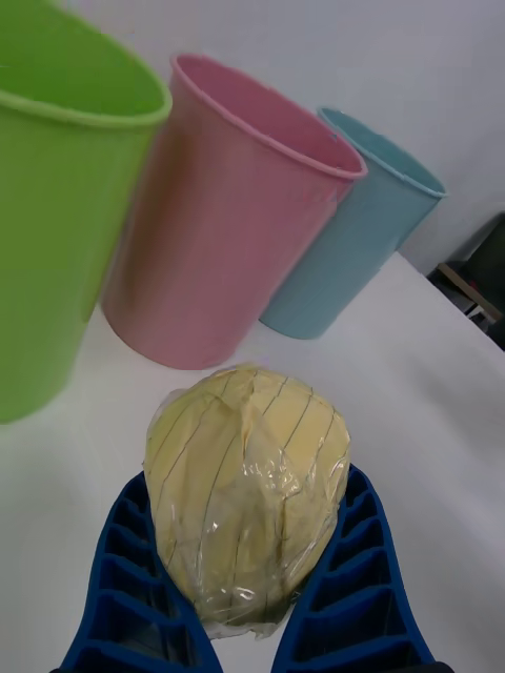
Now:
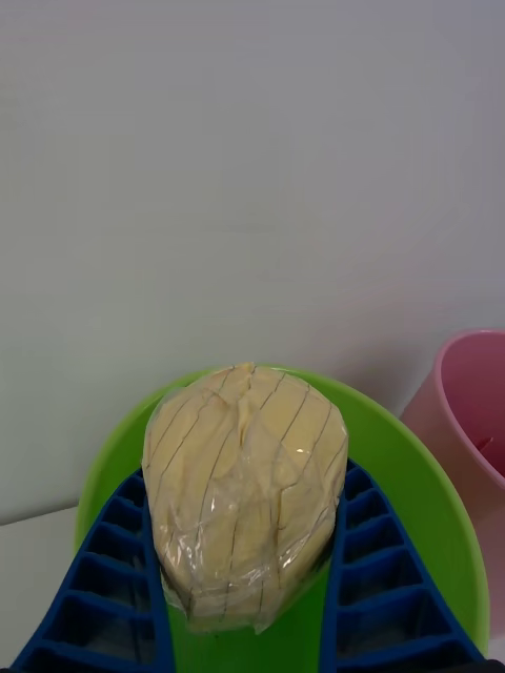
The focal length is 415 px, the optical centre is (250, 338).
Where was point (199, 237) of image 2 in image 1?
out of view
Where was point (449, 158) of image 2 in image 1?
out of view
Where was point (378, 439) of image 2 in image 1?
[115, 70]
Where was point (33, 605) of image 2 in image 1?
out of view
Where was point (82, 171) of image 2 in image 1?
out of view
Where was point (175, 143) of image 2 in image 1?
out of view
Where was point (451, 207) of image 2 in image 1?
out of view
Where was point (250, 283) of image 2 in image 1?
out of view
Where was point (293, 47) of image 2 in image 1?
out of view
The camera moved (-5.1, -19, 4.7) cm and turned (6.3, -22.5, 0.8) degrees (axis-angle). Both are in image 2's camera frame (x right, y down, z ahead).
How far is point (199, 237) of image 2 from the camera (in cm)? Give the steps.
Match in image 1: out of view, so can't triangulate
Depth by eye ≈ 26.5 cm
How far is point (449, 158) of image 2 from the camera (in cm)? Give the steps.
Match in image 1: out of view, so can't triangulate
Depth by eye ≈ 29.8 cm
